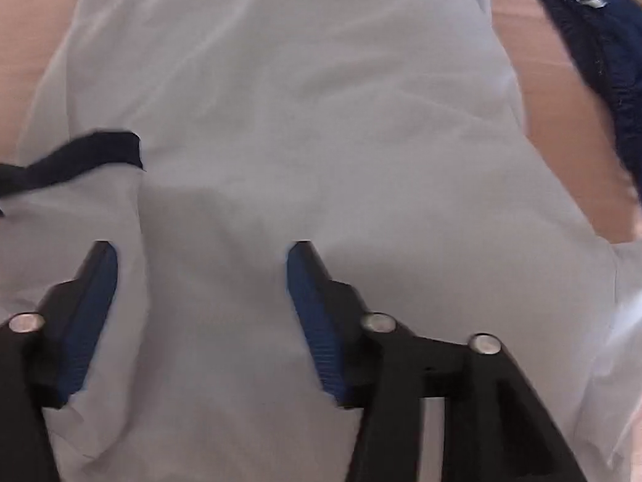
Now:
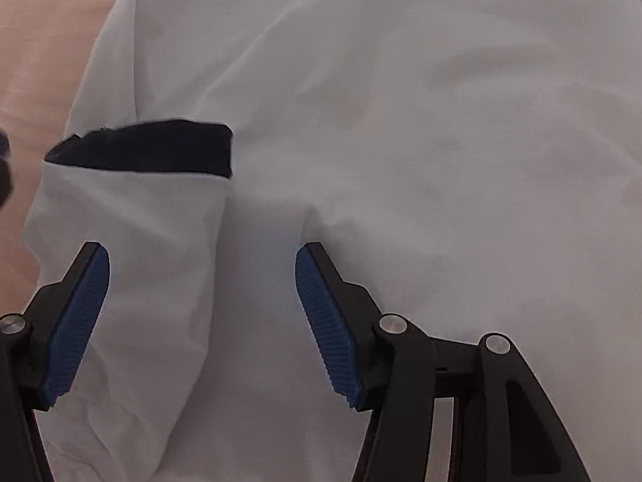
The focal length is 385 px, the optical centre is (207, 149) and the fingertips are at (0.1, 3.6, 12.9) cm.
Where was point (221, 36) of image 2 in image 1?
[139, 84]
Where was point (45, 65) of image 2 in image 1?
out of view
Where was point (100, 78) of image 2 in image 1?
[40, 126]
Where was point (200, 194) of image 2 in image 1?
[131, 203]
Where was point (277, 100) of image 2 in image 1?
[180, 125]
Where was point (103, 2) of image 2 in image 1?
[36, 65]
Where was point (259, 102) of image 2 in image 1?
[166, 129]
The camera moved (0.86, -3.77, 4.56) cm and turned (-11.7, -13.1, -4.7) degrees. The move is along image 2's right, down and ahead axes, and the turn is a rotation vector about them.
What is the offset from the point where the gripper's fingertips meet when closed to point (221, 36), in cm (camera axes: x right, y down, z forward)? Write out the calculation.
Same point in image 1: (139, 84)
Lens distortion: small
Without the rotation = (139, 84) rotated by (11.7, 13.1, 4.7) degrees = (236, -2)
Shift in y = -2 − 36 = -38 px
Pixels from centre = -2 − 149 = -151 px
Depth = (focal length × move down − pixels from centre × move ahead) / shift = (385 × (-3.77) − (-151) × 4.56) / (-38) = (-1451.45 − (-688.56)) / (-38) = -762.89 / (-38) = 20.1 cm
Right of the camera = (x − centre x) × depth / focal length = (221 − 207) × 20.1 / 385 = 0.7 cm
Down from the camera = (y − centre y) × depth / focal length = (36 − 149) × 20.1 / 385 = -5.9 cm
Offset = (right, down, depth) − fingertips = (0.7, -5.9, 20.1) − (0.1, 3.6, 12.9) = (0.6, -9.5, 7.2) cm
Between the fingers? no
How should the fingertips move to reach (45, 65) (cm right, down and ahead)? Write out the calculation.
Same point in image 1: out of view, so can't triangulate
Estimated depth ≈ 29.5 cm
Right of the camera ≈ -13.4 cm
Down from the camera ≈ -6.9 cm
Offset = (right, down, depth) − fingertips = (-13.4, -6.9, 29.5) − (0.1, 3.6, 12.9) = (-13.5, -10.5, 16.6) cm
Between the fingers? no
